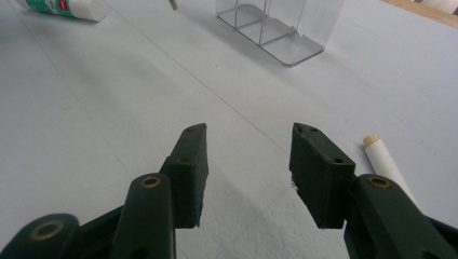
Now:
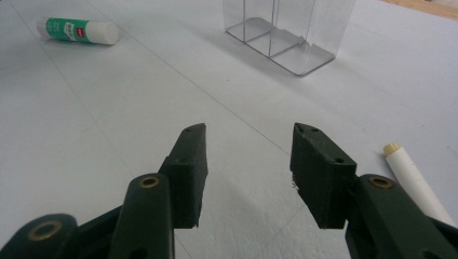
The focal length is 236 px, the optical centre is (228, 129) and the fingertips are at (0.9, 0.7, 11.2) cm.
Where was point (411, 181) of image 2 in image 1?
[387, 171]
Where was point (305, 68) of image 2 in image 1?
[294, 58]
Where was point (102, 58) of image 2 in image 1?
[86, 35]
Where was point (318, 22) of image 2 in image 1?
[309, 13]
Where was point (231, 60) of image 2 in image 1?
[221, 46]
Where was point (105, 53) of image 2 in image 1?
[90, 29]
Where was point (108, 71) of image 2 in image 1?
[93, 49]
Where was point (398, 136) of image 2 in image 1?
[377, 129]
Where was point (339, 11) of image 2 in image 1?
[331, 3]
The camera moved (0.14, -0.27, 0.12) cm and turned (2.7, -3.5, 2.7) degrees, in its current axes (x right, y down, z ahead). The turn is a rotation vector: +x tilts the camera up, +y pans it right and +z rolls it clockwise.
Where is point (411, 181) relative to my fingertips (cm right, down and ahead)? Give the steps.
Same point in image 1: (387, 171)
Lens distortion: small
With the camera's turn undone = (387, 171) rotated by (-2.7, 3.5, -2.7) degrees = (413, 176)
Disparity in y = 176 - 181 = -5 px, too small to triangulate
Estimated depth ~ 14.2 cm
Right of the camera ~ 11.2 cm
Down from the camera ~ 3.2 cm
Offset = (right, down, depth) - fingertips = (11.2, 3.2, 14.2) - (0.9, 0.7, 11.2) = (10.3, 2.5, 3.0) cm
Between the fingers? no
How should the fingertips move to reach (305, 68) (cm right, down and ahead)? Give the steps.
Same point in image 1: (294, 58)
Lens distortion: small
With the camera's turn undone = (294, 58) rotated by (-2.7, 3.5, -2.7) degrees = (306, 65)
Disparity in y = 65 - 68 = -3 px, too small to triangulate
Estimated depth ~ 22.2 cm
Right of the camera = (x - centre x) * depth / focal length = (305 - 228) * 22.2 / 236 = 7.2 cm
Down from the camera = (y - centre y) * depth / focal length = (68 - 129) * 22.2 / 236 = -5.7 cm
Offset = (right, down, depth) - fingertips = (7.2, -5.7, 22.2) - (0.9, 0.7, 11.2) = (6.3, -6.4, 11.0) cm
Between the fingers? no
